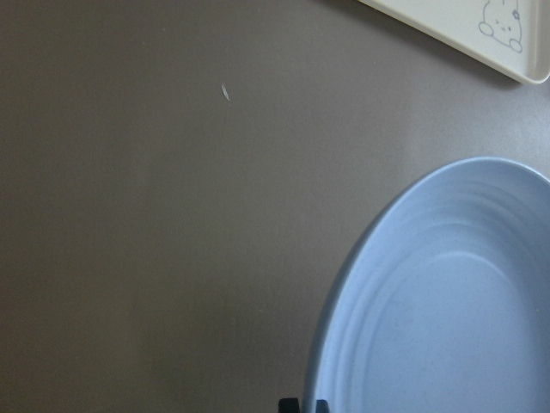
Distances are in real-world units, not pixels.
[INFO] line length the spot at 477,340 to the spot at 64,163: 23.7 centimetres.
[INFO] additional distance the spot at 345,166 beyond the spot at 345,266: 11.7 centimetres.
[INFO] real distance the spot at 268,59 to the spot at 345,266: 16.3 centimetres.
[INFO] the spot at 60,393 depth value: 20.0 centimetres.
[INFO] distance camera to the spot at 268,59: 26.9 centimetres.
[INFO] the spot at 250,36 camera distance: 26.5 centimetres.
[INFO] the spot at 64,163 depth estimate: 21.2 centimetres.
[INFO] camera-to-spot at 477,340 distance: 20.9 centimetres.
